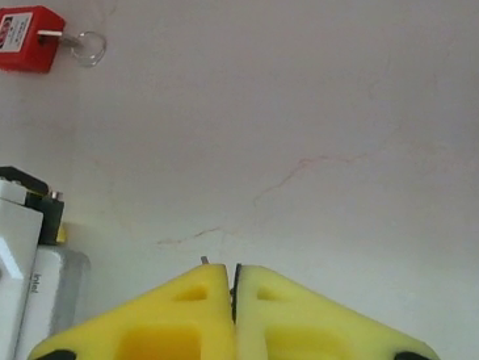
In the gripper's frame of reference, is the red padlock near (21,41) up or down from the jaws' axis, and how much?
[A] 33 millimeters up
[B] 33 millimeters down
[B] 33 millimeters down
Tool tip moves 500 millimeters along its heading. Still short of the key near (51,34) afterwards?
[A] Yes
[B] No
[B] No
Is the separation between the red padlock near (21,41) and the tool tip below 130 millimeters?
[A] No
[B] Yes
[A] No
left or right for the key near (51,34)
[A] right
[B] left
[B] left
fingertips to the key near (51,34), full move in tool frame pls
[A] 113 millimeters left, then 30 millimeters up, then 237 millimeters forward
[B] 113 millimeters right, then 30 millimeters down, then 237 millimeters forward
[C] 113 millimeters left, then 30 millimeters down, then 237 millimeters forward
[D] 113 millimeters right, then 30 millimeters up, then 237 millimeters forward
[C] 113 millimeters left, then 30 millimeters down, then 237 millimeters forward
